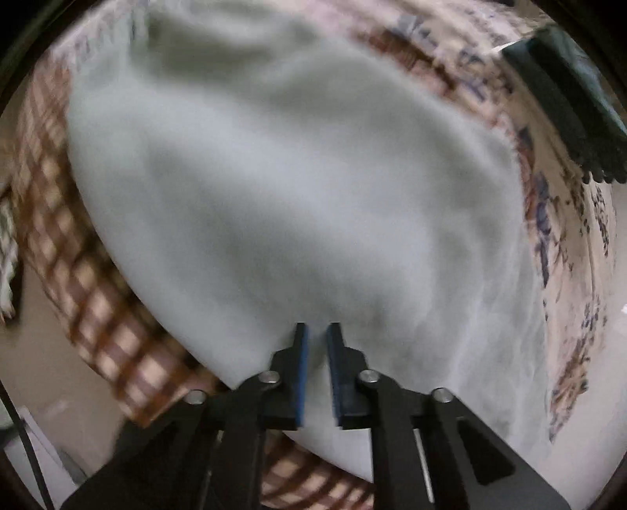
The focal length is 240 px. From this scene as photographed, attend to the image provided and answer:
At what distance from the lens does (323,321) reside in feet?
0.432

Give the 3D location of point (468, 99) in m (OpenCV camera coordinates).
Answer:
(0.199, -0.216, 0.206)

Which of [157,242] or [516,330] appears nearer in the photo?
[157,242]

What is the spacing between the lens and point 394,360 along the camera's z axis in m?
0.138

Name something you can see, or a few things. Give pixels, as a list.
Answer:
- dark teal folded cloth [568,110]

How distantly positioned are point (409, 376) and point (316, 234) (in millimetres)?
109

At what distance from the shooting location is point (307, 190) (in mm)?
133

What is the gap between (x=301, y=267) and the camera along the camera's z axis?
131 mm

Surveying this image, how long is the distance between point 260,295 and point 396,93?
0.580 feet

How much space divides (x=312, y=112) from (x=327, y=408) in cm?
19.0

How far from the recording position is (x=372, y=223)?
0.462 feet

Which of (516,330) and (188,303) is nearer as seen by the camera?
(188,303)

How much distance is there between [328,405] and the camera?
127 mm

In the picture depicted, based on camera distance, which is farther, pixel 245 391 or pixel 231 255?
pixel 231 255

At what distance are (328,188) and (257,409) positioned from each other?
0.391 ft

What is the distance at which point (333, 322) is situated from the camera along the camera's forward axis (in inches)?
5.23

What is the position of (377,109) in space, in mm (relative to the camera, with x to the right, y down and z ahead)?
(46, -115, 145)

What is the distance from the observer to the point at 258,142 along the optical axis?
0.428 feet
